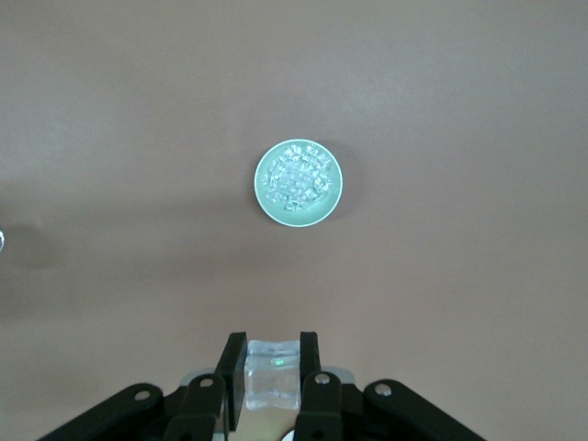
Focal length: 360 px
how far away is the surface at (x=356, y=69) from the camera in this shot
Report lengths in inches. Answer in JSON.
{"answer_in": 21.6}

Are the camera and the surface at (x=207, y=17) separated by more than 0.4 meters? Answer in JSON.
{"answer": true}

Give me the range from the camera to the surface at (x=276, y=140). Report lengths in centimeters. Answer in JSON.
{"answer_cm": 57.6}

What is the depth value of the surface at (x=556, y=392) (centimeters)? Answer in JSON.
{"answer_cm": 66.9}

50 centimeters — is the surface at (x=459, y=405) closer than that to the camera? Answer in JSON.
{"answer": false}

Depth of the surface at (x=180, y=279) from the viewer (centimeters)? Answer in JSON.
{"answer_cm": 63.5}

